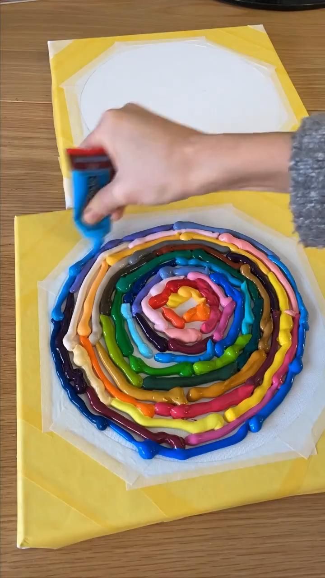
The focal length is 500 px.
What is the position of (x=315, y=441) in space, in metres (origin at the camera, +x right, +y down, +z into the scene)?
(0.13, 0.13, 0.42)

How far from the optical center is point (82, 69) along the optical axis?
2.21 feet

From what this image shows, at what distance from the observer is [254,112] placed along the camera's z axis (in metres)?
0.65

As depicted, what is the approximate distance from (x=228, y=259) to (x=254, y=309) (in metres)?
0.06

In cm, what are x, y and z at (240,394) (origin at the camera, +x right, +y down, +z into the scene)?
(7, 9, 44)

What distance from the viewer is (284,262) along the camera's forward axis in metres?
0.52

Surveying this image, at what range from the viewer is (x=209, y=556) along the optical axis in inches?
14.7

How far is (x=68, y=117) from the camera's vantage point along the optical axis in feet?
2.02

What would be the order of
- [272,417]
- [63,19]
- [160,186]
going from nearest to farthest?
1. [160,186]
2. [272,417]
3. [63,19]

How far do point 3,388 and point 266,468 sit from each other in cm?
23

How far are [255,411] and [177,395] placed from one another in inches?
2.7

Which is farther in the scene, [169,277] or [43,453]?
[169,277]

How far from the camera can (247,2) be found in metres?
0.75

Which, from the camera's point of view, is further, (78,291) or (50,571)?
(78,291)

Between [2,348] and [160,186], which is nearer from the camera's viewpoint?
[160,186]

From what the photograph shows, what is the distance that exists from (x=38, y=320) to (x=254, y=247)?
234 millimetres

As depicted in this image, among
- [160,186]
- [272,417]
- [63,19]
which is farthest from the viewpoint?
[63,19]

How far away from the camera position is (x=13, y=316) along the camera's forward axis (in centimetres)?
47

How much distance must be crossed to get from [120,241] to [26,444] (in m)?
0.22

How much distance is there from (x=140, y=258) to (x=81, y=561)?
275 mm

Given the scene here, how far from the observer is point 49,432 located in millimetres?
410

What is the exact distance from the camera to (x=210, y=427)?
42cm

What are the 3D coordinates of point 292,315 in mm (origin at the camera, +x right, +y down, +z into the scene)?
(126, 26, 479)
